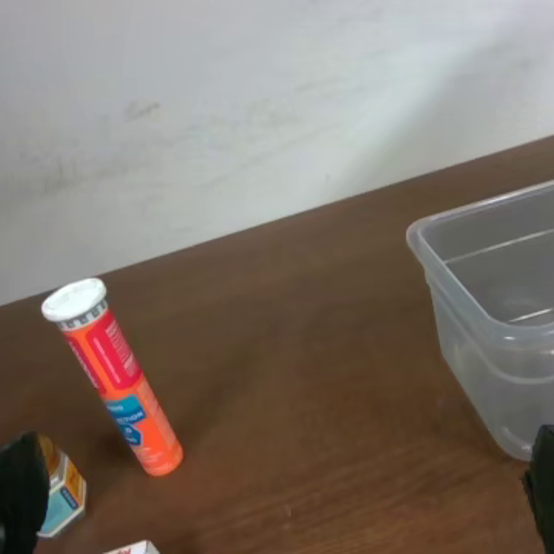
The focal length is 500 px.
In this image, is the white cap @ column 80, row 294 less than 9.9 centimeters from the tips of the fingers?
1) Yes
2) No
2)
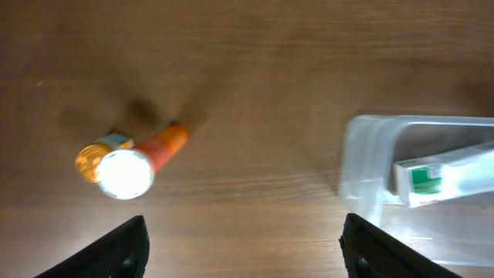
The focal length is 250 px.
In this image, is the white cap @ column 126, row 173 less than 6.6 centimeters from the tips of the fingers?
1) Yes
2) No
2)
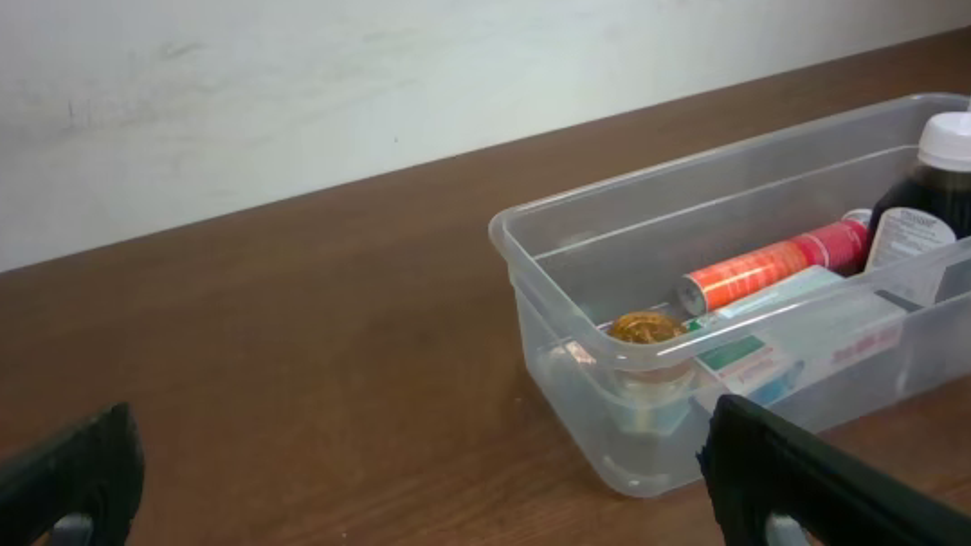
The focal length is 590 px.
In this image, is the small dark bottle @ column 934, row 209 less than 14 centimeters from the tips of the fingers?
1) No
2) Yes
1)
